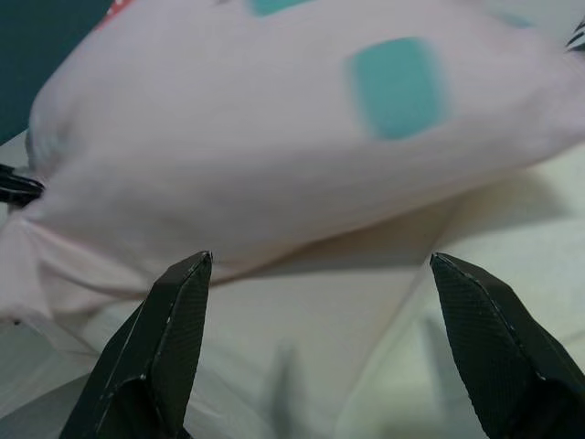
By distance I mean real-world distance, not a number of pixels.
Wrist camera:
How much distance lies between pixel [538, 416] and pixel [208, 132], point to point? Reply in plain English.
Pixel [538, 416] and pixel [208, 132] sit about 14.9 cm from each other.

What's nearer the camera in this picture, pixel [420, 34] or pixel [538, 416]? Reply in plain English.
Of pixel [420, 34] and pixel [538, 416], the camera is closer to pixel [538, 416].

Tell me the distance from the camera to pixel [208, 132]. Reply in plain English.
Relative to the camera, pixel [208, 132] sits at a depth of 16.6 cm.

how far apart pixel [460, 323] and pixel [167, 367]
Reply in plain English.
As the crow flies, pixel [460, 323] to pixel [167, 367] is 7.2 cm.

